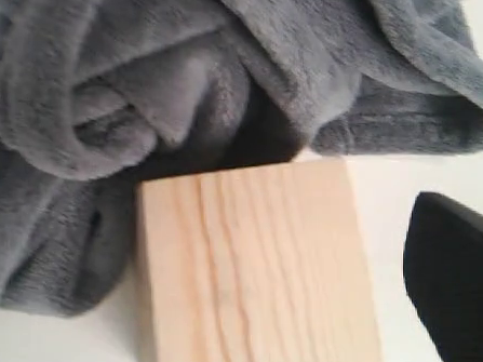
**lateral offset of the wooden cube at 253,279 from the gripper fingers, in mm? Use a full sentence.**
The lateral move that lines the hand up with the wooden cube at 253,279 is 23 mm to the right.

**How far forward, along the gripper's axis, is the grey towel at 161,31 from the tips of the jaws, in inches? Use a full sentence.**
The forward offset of the grey towel at 161,31 from the gripper's fingertips along the gripper's pointing direction is 3.2 in.

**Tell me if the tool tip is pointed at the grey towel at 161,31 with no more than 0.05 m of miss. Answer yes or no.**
Yes

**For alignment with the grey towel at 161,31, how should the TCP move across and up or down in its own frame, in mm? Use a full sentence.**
The in-plane displacement from the gripper axis to the grey towel at 161,31 amounts to 8 mm to the left and 33 mm up.

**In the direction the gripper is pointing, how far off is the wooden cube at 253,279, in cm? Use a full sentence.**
In the gripper's forward direction, the gap from the tips to the wooden cube at 253,279 measures 4.9 cm.

